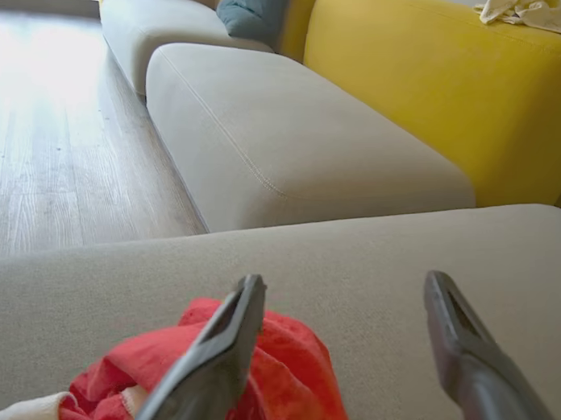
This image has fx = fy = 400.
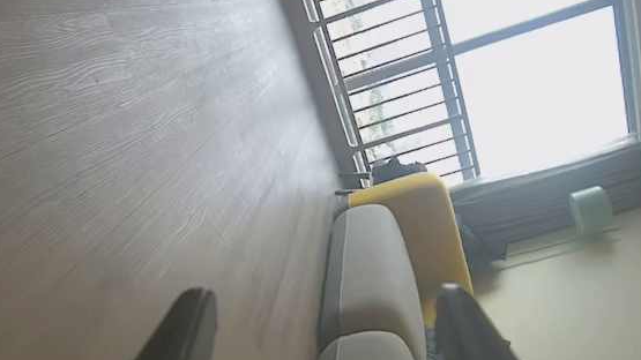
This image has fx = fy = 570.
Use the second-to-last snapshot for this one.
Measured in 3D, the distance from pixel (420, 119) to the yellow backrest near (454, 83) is 13cm.
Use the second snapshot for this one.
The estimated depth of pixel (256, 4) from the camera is 275cm.
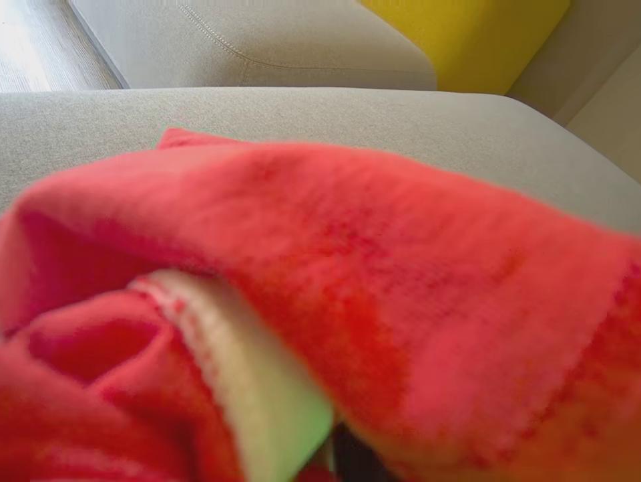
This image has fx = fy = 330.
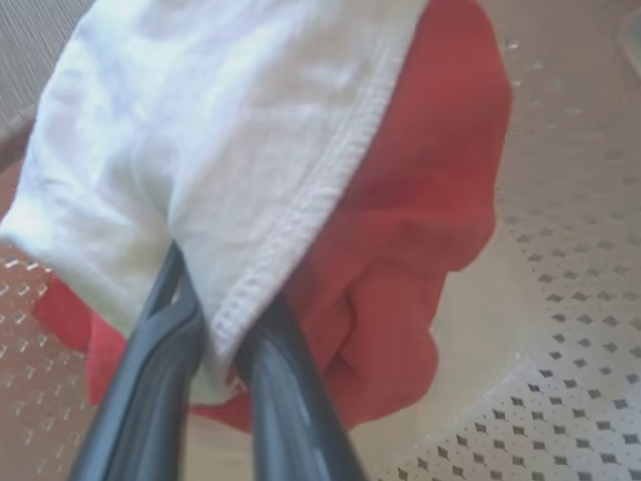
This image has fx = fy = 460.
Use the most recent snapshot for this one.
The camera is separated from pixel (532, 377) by 28cm.
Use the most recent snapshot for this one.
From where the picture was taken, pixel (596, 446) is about 23cm away.
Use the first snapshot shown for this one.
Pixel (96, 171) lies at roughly 131cm from the camera.
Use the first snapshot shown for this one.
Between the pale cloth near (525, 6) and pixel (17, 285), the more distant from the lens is the pale cloth near (525, 6).
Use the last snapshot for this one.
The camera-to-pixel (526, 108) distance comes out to 21cm.
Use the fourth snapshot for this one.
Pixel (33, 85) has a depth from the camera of 30cm.
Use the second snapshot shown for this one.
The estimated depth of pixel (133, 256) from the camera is 102cm.
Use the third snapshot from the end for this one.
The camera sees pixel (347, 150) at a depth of 368cm.
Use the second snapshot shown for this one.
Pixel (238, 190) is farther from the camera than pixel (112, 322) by 79cm.
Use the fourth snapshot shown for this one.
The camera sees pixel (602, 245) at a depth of 22cm.
